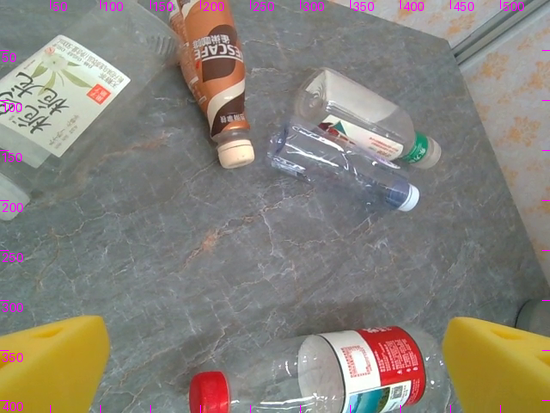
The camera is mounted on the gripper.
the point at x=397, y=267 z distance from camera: 39.3 cm
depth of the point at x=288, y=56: 41.9 cm
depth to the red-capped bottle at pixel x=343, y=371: 24.7 cm
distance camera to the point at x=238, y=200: 31.9 cm
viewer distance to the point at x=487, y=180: 56.0 cm
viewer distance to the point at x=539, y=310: 46.8 cm
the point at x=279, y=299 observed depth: 30.7 cm
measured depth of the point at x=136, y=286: 25.3 cm
